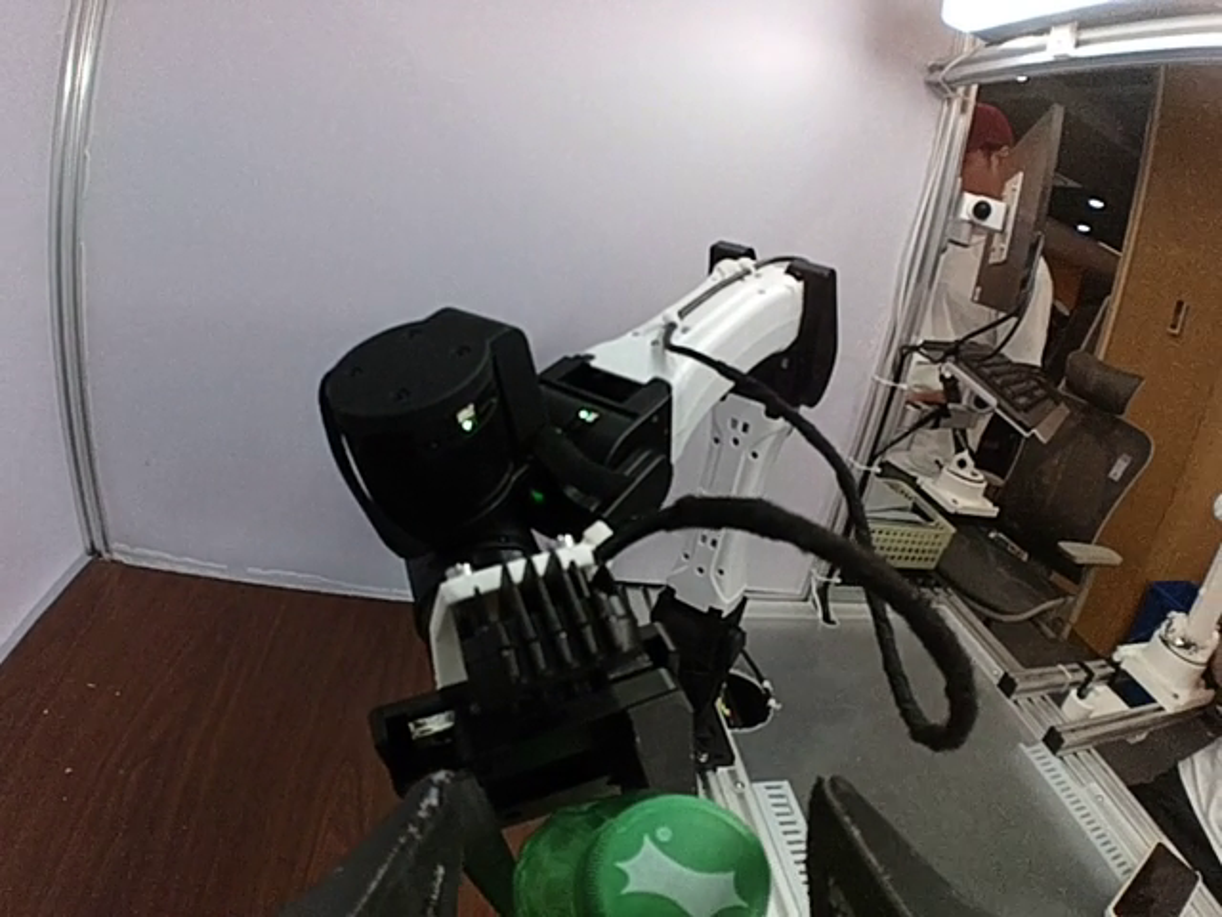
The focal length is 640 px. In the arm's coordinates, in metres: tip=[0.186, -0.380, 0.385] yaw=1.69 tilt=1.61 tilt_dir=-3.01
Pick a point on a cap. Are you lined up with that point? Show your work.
Cap: at (673, 858)
Spot straight below the gripper: (634, 811)
Offset right in the image ≈ 0.005 m
Offset up in the image ≈ -0.009 m
Image right, in the arm's axes = (cos(yaw), sin(yaw)) = (cos(1.69), sin(1.69)) = (-0.119, 0.993)
Image up, in the arm's axes = (-sin(yaw), cos(yaw)) = (-0.993, -0.119)
Move = offset right * image right + offset up * image up = 0.005 * (-0.119, 0.993) + (-0.009) * (-0.993, -0.119) = (0.008, 0.006) m
Target = tip + move = (0.186, -0.380) + (0.008, 0.006) = (0.194, -0.374) m
Length of the move = sqrt(0.008^2 + 0.006^2) = 0.010 m
Lined up (within 0.02 m)? 0.010 < 0.02, so yes
